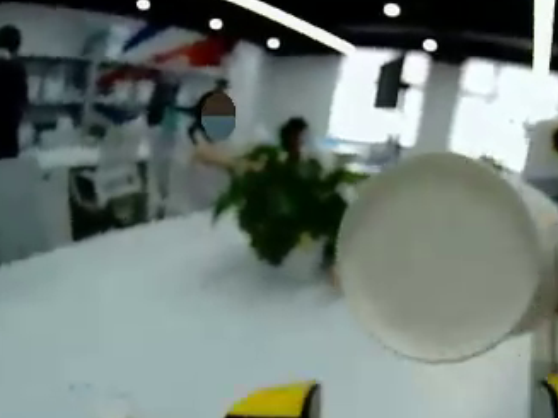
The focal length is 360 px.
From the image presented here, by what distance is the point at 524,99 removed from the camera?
4238 millimetres

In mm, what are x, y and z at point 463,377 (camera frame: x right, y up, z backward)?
(287, -286, -499)

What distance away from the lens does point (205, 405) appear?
46.2cm

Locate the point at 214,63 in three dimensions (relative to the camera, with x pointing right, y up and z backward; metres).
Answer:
(-1.274, 2.395, -5.853)

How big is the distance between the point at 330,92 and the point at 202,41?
7.950ft

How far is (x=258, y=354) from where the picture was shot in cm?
58.9

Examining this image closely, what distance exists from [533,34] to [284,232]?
4656 millimetres

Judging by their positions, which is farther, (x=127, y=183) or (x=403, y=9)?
(x=403, y=9)

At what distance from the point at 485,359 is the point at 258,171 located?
60.7 cm

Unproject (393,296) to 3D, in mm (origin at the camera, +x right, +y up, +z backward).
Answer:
(27, -21, -83)

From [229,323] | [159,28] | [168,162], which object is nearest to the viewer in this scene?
[229,323]

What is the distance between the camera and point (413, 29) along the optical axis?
4463 mm

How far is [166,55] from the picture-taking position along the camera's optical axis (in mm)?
5198

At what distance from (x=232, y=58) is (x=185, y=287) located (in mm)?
5997

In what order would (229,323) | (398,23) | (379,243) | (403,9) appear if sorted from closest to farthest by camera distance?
(379,243) < (229,323) < (403,9) < (398,23)

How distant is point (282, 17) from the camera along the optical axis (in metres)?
4.564

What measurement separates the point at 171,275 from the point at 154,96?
16.053 ft

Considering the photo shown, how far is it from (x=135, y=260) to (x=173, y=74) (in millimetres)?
5139

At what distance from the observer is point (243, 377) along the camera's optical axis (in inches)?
20.65

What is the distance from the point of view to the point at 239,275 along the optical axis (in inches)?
35.28

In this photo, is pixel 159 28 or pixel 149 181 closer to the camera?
pixel 149 181

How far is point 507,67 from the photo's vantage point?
4.348m

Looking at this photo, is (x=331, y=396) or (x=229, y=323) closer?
(x=331, y=396)
